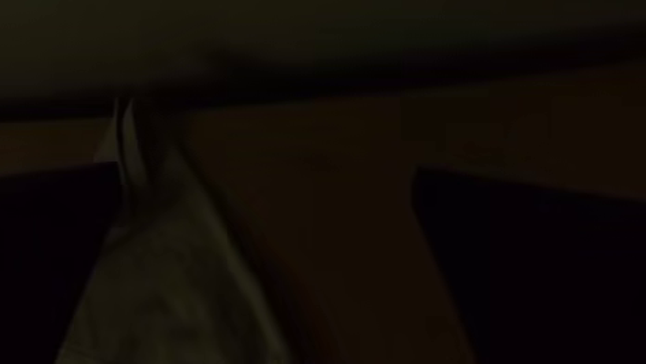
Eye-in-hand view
farther from lens, pixel x=89, y=160 or pixel x=249, y=351	pixel x=89, y=160
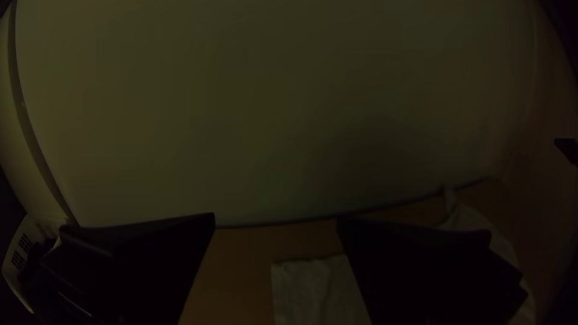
farther from lens, pixel x=307, y=44 or pixel x=298, y=94	pixel x=298, y=94
